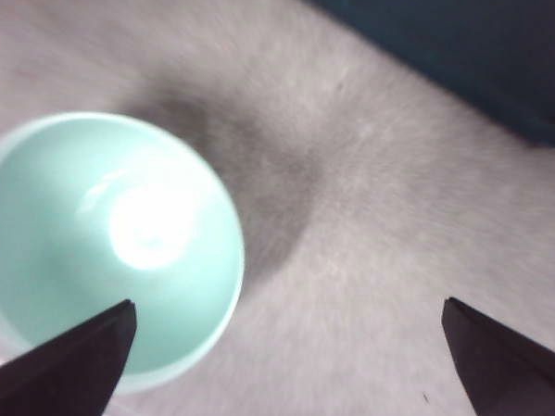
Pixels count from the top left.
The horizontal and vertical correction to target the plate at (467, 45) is nine centimetres right and seven centimetres up.
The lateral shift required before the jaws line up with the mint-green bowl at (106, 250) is ten centimetres left.
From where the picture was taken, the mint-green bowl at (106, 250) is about twenty-two centimetres away.
